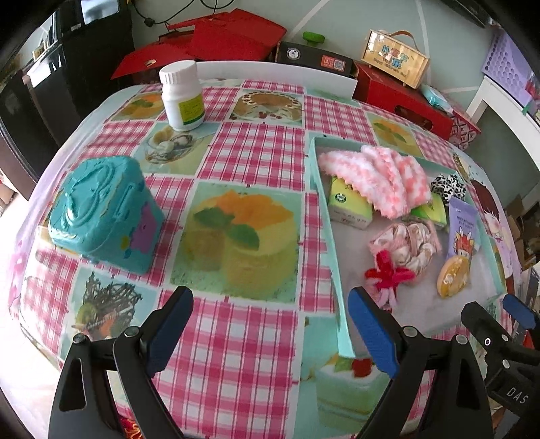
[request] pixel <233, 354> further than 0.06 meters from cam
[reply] yes
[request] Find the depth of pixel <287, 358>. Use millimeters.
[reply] 140 millimeters
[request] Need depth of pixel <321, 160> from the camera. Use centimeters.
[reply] 20.7 centimeters
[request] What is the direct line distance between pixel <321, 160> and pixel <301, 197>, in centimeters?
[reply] 4.7 centimeters
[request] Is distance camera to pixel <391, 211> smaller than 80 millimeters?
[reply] no
